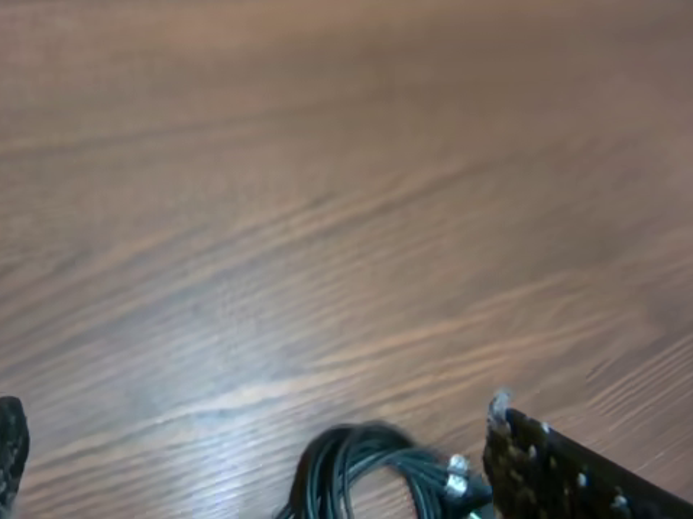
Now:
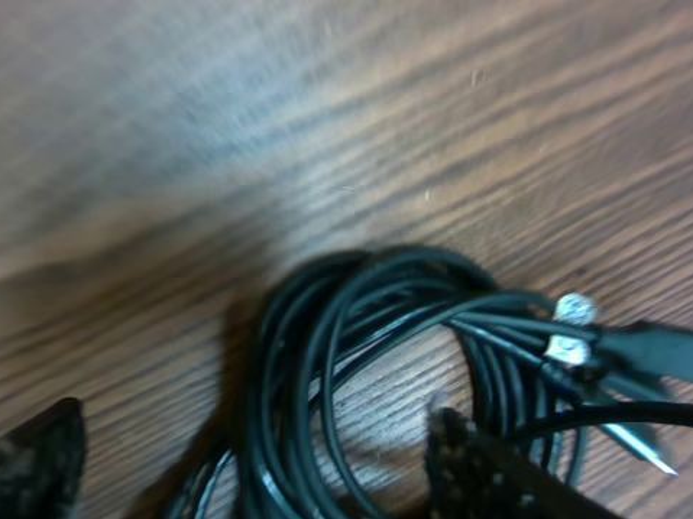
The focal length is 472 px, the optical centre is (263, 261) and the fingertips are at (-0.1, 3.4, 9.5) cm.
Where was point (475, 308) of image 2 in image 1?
[406, 455]
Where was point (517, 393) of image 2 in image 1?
[438, 512]
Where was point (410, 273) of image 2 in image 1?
[376, 436]
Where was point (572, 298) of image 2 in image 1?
[457, 456]
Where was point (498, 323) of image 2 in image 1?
[421, 465]
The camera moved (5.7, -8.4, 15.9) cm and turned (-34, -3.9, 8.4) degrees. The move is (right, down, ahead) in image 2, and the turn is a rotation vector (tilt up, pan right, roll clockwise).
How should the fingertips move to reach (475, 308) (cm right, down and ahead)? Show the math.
Same point in image 1: (406, 455)
Lens distortion: small
Without the rotation = (406, 455) rotated by (34, 3.9, -8.4) degrees = (441, 141)
Parallax in y = 141 - 308 = -167 px
Pixels from centre = 141 - 261 = -120 px
Depth = (focal length × move down - pixels from centre × move ahead) / parallax = (472 × (-8.4) - (-120) × 15.9) / (-167) = (-3964.8 - (-1908)) / (-167) = -2056.8 / (-167) = 12.3 cm
Right of the camera = (x - centre x) × depth / focal length = (475 - 263) × 12.3 / 472 = 5.5 cm
Down from the camera = (y - centre y) × depth / focal length = (308 - 261) × 12.3 / 472 = 1.2 cm
From the fingertips = (right, down, depth) - fingertips = (5.5, 1.2, 12.3) - (-0.1, 3.4, 9.5) = (5.6, -2.2, 2.8) cm
Would closing now pinch that exact spot? no
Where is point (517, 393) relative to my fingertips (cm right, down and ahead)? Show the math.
Same point in image 1: (438, 512)
Lens distortion: small
Without the rotation = (438, 512) rotated by (34, 3.9, -8.4) degrees = (469, 187)
Parallax in y = 187 - 393 = -206 px
Pixels from centre = 187 - 261 = -74 px
Depth = (focal length × move down - pixels from centre × move ahead) / parallax = (472 × (-8.4) - (-74) × 15.9) / (-206) = (-3964.8 - (-1176.6)) / (-206) = -2788.2 / (-206) = 13.5 cm
Right of the camera = (x - centre x) × depth / focal length = (517 - 263) × 13.5 / 472 = 7.3 cm
Down from the camera = (y - centre y) × depth / focal length = (393 - 261) × 13.5 / 472 = 3.8 cm
From the fingertips = (right, down, depth) - fingertips = (7.3, 3.8, 13.5) - (-0.1, 3.4, 9.5) = (7.4, 0.4, 4.0) cm
Would closing now pinch that exact spot? no
